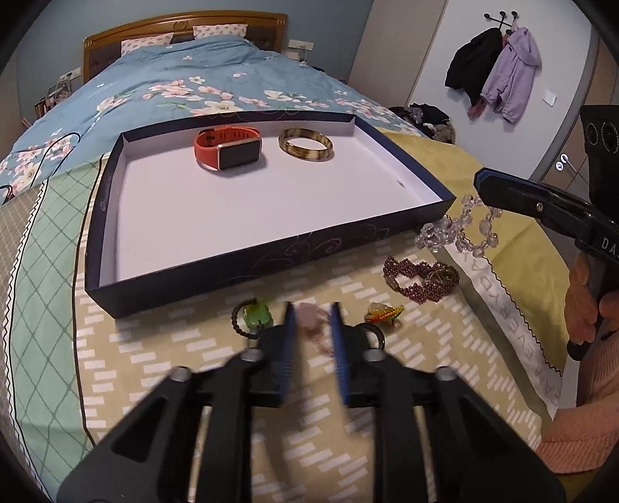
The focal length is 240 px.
### For this image, determine the depth of the yellow trinket @ (383, 312). [centimetres]
roughly 13.2 centimetres

### For this image, determine the depth of the dark blue tray @ (271, 248). [centimetres]
roughly 12.2 centimetres

### For this image, determine the depth of the orange smartwatch @ (228, 149). [centimetres]
roughly 18.1 centimetres

### For this image, determine the depth of the point at (382, 152). [centimetres]
roughly 27.6 centimetres

### For this image, determine the depth of the point at (222, 163). [centimetres]
roughly 18.6 centimetres

### For this image, determine the depth of the point at (516, 238). [centimetres]
roughly 25.8 centimetres

### Which is the far one, the point at (383, 281) or the point at (281, 338)?
the point at (383, 281)

